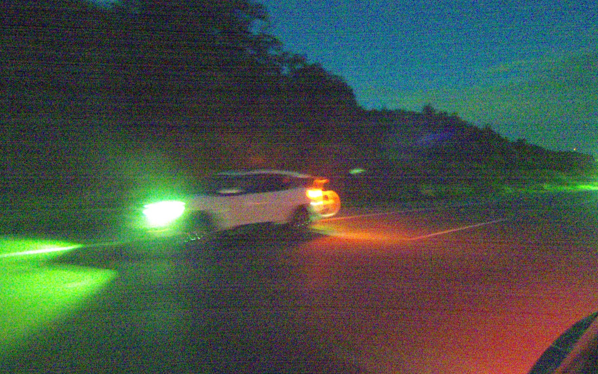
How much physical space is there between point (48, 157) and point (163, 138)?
6.41 m

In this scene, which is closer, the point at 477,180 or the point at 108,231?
the point at 108,231

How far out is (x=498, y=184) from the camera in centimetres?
3553

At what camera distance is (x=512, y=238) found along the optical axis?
28.3 ft

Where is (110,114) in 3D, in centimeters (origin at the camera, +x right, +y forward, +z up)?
(-1005, 1788, 372)

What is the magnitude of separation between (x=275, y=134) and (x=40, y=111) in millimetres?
13851

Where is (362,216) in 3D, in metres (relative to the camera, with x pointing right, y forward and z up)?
(2.33, 12.88, -1.05)

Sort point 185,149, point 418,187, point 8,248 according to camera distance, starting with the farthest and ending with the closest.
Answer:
point 418,187, point 185,149, point 8,248

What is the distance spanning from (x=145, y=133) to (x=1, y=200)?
29.0ft

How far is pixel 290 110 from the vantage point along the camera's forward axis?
30722mm

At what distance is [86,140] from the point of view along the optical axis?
49.6ft

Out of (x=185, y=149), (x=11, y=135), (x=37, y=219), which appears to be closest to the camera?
(x=37, y=219)

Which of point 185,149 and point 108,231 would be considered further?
point 185,149

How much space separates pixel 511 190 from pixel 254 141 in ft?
88.1

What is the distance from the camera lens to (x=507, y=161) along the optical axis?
5502 centimetres

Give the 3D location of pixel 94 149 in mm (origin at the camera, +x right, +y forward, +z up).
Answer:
(-8911, 14574, 1581)

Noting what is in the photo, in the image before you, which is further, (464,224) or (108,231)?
(464,224)

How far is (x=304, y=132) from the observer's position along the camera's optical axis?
2687cm

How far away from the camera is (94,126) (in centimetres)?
1666

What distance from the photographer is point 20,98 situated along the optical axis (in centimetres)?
1589

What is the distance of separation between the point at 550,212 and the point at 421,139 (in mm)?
30644

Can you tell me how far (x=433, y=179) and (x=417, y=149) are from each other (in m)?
11.9

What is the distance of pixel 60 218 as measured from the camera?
993cm
